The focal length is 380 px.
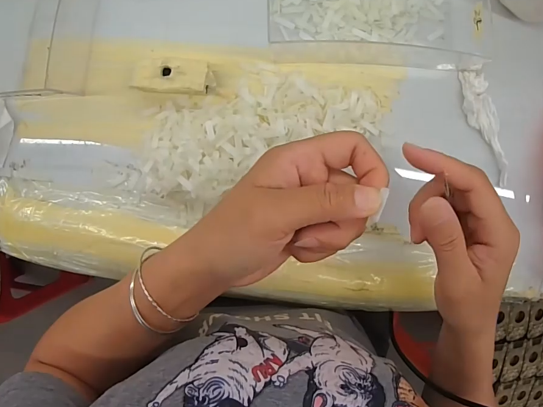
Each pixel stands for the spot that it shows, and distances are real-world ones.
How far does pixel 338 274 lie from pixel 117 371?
21.3cm

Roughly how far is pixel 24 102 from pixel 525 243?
0.55 metres

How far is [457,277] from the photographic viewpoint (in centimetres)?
20.7

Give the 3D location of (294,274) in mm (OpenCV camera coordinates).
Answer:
(21, 64, 335)

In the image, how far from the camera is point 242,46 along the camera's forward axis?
0.32 meters

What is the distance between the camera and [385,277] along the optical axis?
1.088 feet

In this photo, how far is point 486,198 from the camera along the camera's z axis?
0.657 feet

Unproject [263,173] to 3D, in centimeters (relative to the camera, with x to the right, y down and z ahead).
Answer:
(-0.4, -1.6, 20.6)

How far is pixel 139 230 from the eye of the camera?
33.2 centimetres

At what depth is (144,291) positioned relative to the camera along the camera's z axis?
0.24m

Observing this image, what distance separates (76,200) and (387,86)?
1.017 feet

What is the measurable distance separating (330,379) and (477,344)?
0.393 ft

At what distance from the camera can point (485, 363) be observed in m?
0.25

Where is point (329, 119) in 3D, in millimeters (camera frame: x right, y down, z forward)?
(49, -73, 316)

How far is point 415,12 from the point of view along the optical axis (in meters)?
0.30

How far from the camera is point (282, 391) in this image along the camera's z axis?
205 millimetres
